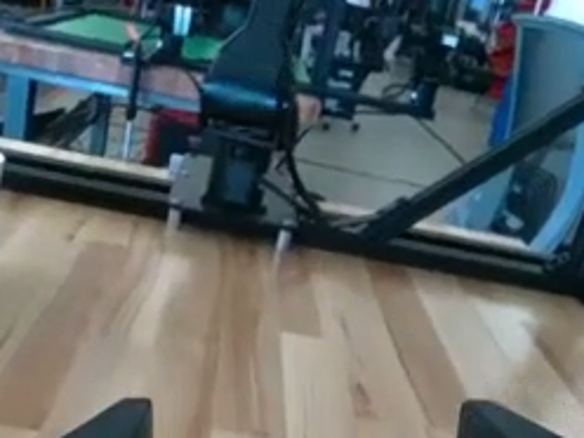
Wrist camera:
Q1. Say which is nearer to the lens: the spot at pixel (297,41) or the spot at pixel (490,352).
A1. The spot at pixel (490,352) is nearer.

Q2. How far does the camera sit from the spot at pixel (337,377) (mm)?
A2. The camera is 505 millimetres from the spot at pixel (337,377).

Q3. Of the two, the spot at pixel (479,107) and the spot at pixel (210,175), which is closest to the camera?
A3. The spot at pixel (210,175), I think.

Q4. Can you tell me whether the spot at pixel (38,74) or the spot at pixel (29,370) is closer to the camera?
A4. It looks like the spot at pixel (29,370) is nearer.

